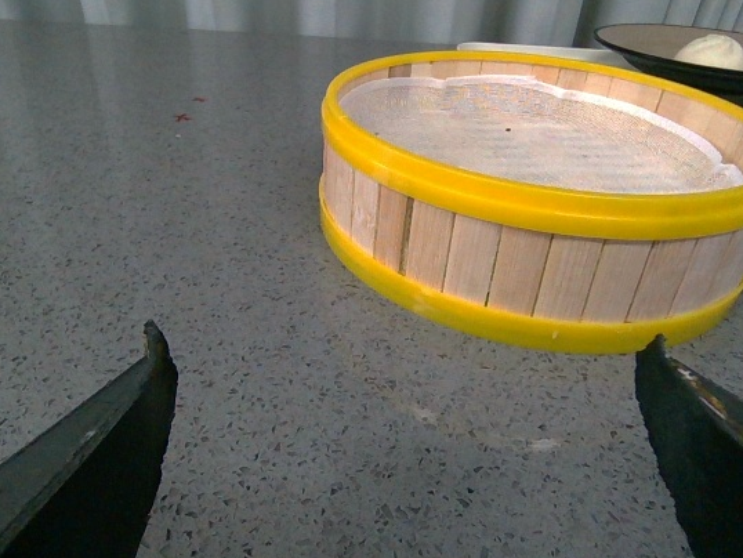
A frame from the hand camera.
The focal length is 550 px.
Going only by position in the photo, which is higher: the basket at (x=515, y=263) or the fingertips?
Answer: In the photo, the basket at (x=515, y=263) appears higher than the fingertips.
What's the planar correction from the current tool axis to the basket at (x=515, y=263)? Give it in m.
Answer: Move 0.052m to the right and 0.035m down.
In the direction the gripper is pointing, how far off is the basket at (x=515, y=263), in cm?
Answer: Close to 9.5cm.
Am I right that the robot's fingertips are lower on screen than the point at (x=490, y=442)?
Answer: No.
